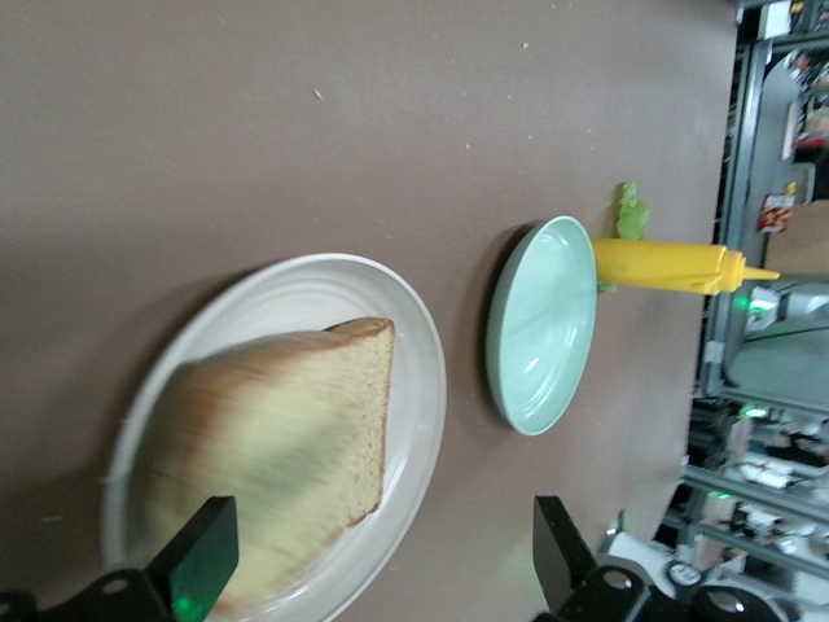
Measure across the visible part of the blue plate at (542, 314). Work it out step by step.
Physical size: about 19.7 cm
Opposite edges: (521, 432), (561, 217)
Apparent size = sqrt((561 - 521)^2 + (432 - 217)^2) = 219 px
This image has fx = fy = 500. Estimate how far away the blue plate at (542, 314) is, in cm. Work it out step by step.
Distance = focal length * physical size / apparent size = 500 * 19.7 / 219 = 45.0 cm
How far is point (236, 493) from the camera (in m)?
0.221
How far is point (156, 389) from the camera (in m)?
0.189
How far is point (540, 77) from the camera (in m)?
0.427
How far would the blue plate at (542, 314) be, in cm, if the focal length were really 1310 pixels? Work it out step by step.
Distance = focal length * physical size / apparent size = 1310 * 19.7 / 219 = 117.8 cm
